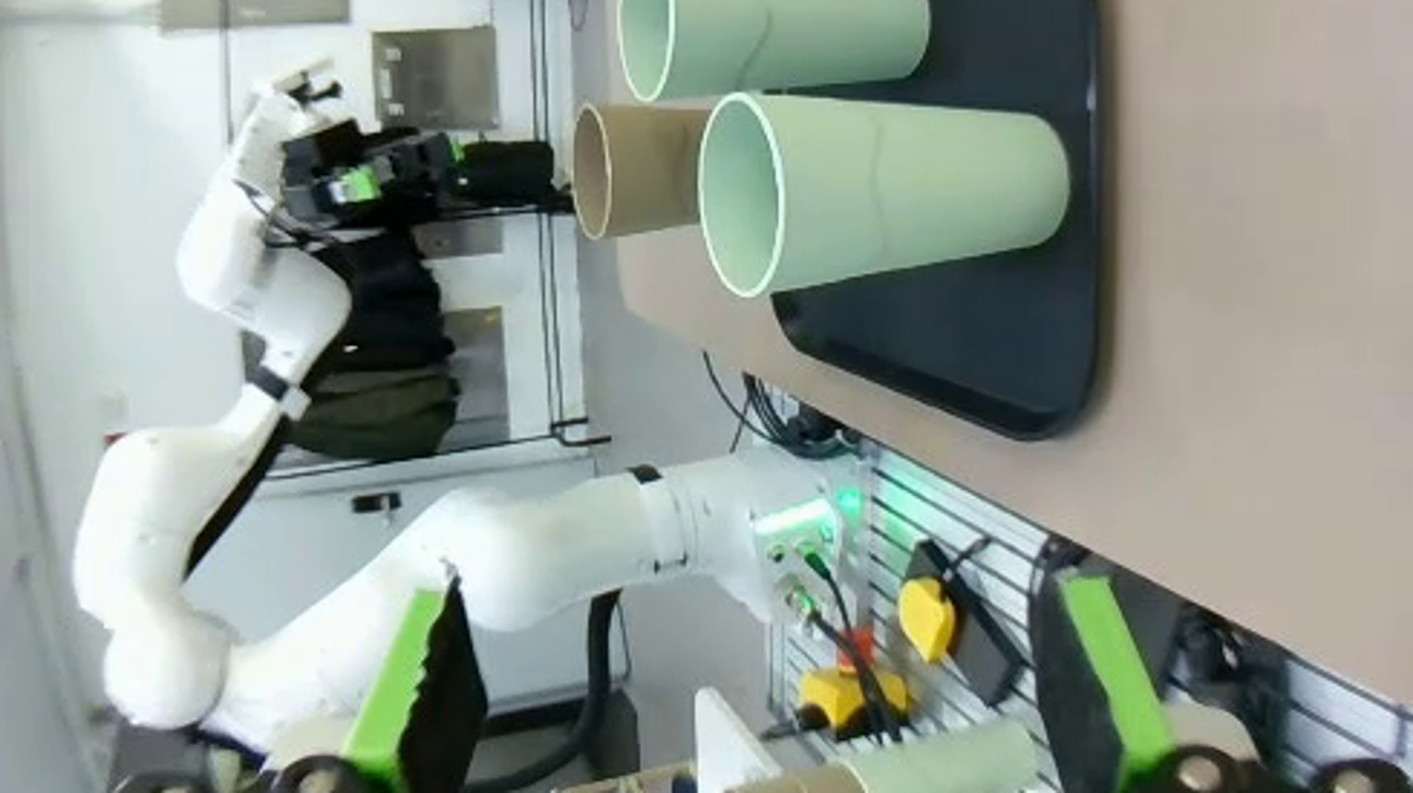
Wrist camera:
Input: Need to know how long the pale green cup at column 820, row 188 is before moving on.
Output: 0.172 m
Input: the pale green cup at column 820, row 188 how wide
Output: 0.070 m
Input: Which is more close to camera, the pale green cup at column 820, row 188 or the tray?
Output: the pale green cup
